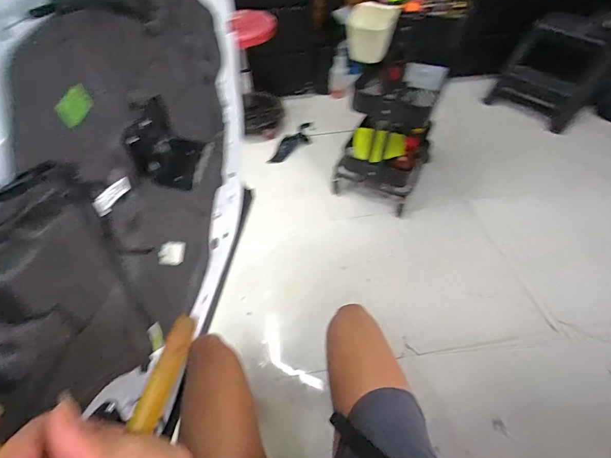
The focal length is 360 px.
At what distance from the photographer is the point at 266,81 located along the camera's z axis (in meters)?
2.180

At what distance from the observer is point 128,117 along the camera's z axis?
1.438ft

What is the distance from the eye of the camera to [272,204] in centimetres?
153.5

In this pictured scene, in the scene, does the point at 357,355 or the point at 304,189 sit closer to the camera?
the point at 357,355

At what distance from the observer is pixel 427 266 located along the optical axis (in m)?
1.442

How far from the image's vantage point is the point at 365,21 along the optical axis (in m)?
1.051

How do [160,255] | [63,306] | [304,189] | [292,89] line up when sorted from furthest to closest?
[292,89] → [304,189] → [160,255] → [63,306]

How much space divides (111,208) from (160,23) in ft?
0.919

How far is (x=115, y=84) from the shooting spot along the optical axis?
41.3 cm

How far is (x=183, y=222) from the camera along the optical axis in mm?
641

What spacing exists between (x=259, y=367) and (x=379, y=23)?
1.134 m

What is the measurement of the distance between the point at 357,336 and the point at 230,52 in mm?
617

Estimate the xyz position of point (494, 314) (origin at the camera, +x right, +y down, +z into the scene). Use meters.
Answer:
(0.678, 0.305, 1.373)

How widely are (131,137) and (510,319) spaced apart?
138.5cm

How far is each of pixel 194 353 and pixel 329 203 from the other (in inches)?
43.75

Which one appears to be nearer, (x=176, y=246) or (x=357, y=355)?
(x=176, y=246)

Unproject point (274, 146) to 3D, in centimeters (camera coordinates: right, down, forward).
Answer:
(-16.3, -42.4, 180.3)

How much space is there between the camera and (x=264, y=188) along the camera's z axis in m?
1.569

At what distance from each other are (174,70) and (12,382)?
0.461 metres

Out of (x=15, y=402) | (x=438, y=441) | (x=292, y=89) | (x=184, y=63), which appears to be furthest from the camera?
(x=292, y=89)

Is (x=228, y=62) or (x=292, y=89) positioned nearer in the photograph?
(x=228, y=62)

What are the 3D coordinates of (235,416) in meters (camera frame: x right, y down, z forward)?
(-0.119, 0.313, 0.602)

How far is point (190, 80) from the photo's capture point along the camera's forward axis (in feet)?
1.949
